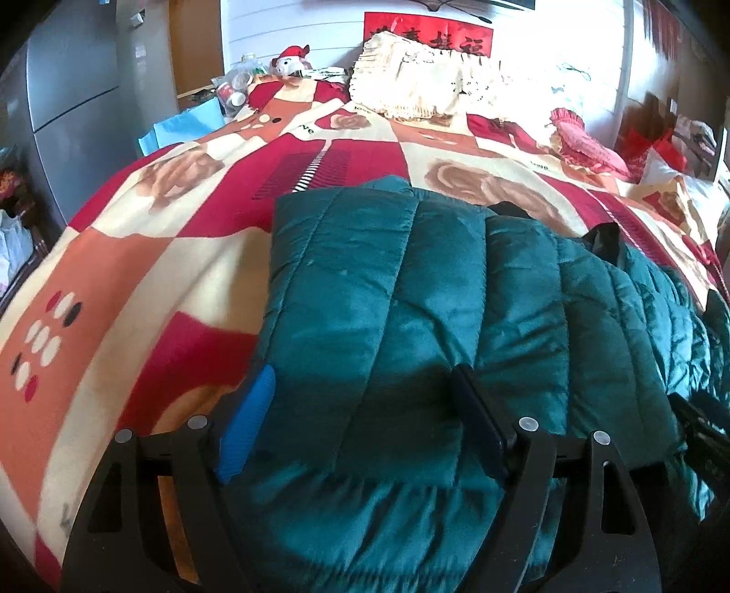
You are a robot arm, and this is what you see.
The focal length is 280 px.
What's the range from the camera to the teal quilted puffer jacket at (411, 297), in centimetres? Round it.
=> I'd say 12 cm.
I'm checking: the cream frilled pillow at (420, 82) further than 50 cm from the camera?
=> yes
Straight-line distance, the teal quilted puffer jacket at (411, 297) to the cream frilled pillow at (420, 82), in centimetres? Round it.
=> It's about 88 cm.
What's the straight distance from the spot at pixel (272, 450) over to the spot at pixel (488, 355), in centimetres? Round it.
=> Roughly 10 cm.
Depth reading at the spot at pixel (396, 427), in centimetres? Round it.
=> Roughly 10 cm from the viewpoint.
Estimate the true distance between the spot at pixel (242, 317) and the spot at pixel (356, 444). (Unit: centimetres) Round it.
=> About 12 cm.
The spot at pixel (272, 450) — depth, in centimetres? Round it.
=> About 10 cm from the camera.
